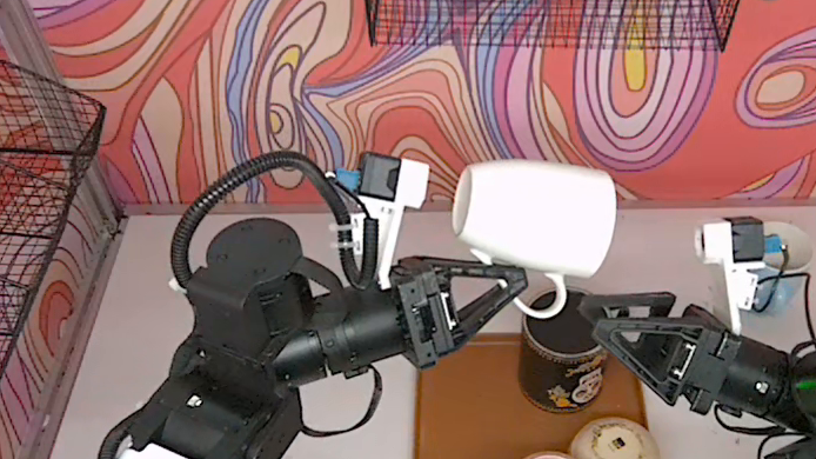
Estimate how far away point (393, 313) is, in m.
0.59
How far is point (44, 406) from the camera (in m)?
1.08
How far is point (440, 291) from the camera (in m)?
0.59
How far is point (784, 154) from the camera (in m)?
1.21
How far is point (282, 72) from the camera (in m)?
1.10
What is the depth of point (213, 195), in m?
0.47
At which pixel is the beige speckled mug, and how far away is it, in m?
(622, 458), 0.882 m
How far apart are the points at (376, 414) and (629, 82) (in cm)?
67.3
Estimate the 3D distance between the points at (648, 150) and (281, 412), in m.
0.80
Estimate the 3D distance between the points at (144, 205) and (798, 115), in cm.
93.1
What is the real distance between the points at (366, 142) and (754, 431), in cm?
70.0
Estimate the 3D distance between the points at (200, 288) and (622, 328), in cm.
29.7
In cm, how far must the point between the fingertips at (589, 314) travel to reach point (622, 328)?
4.5
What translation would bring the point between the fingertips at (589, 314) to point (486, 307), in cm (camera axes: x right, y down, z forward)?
-8.1, -0.6, -5.2
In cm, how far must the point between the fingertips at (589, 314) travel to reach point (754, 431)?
16.4
